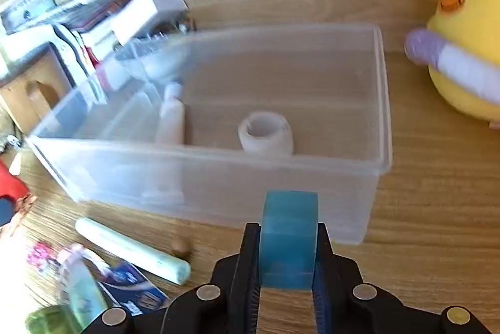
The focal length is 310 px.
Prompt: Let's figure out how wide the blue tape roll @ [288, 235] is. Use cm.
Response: 1.8 centimetres

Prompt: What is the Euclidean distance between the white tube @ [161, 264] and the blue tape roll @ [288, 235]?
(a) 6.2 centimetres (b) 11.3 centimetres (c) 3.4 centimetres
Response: b

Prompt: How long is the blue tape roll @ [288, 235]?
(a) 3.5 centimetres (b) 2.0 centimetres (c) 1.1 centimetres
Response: a

